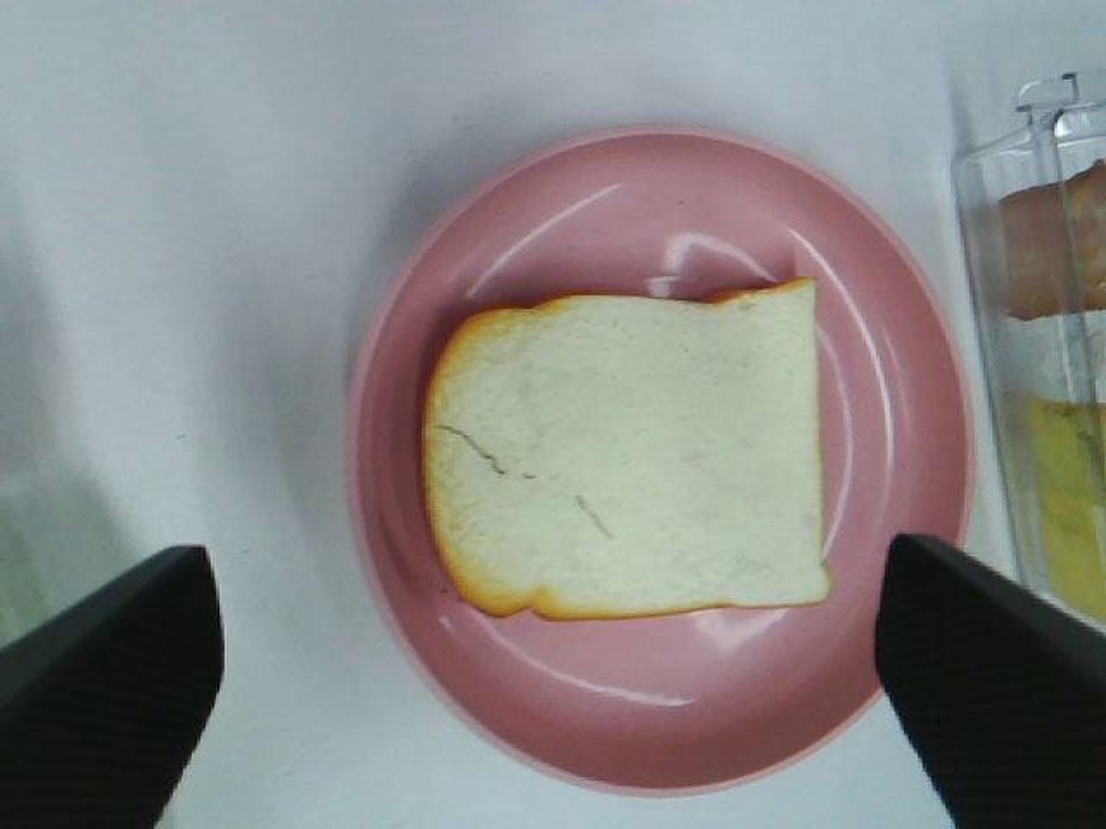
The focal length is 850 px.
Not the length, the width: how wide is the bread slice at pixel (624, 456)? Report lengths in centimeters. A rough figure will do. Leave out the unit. 13
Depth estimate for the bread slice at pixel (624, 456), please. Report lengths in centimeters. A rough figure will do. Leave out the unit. 26
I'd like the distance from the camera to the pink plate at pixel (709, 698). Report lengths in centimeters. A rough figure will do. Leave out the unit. 29
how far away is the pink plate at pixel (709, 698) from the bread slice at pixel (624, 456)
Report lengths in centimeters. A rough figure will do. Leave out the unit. 9
